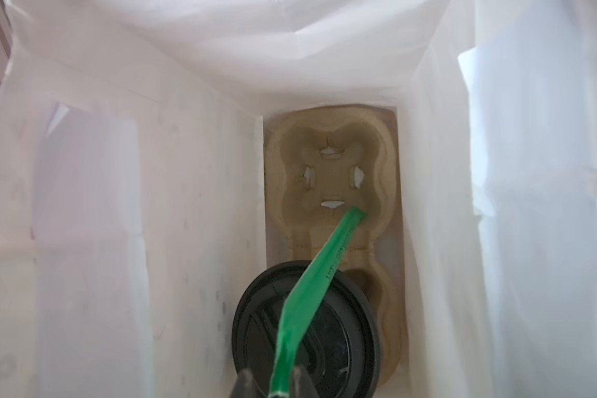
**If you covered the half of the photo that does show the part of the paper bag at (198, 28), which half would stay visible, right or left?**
Right.

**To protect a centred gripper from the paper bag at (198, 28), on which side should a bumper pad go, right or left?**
Left.

